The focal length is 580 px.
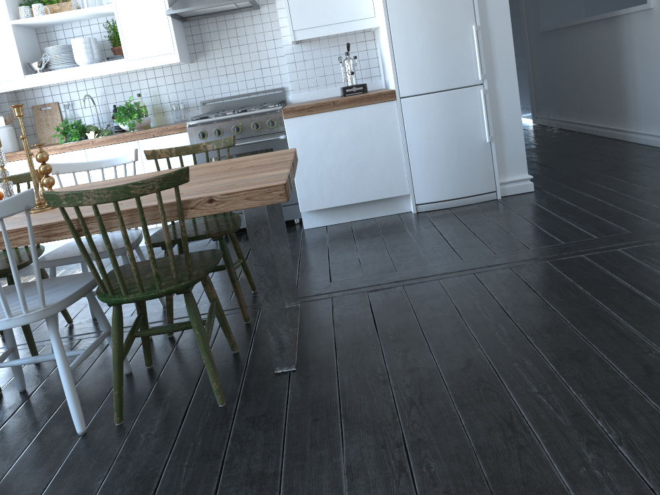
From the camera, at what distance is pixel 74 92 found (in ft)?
15.1

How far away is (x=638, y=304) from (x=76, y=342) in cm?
246

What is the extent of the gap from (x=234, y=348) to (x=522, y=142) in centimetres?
265

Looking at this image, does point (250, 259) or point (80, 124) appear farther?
point (80, 124)

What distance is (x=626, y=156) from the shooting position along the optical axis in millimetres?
4714

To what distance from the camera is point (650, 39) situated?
15.2 ft

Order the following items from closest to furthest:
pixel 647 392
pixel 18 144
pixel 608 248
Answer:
pixel 647 392
pixel 608 248
pixel 18 144

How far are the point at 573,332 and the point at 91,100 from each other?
4063 mm

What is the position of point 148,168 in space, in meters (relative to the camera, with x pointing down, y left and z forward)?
(-0.59, 1.35, 4.30)

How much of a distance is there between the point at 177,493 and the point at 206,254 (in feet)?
2.84

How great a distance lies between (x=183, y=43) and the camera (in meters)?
4.40

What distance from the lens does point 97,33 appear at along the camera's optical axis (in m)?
4.48

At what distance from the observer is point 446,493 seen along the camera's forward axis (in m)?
1.48

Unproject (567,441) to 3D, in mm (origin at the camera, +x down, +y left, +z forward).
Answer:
(500, -617, 1583)

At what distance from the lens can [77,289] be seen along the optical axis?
210 centimetres

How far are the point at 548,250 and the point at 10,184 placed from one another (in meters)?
2.48

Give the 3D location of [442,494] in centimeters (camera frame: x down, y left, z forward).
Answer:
(59, -27, 148)

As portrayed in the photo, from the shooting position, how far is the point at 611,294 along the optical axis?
2.35 m

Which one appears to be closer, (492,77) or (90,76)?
(492,77)

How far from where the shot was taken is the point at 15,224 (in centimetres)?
197

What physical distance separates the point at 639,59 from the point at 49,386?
500cm

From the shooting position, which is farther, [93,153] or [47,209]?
[93,153]

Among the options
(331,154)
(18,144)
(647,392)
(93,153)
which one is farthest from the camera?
(18,144)
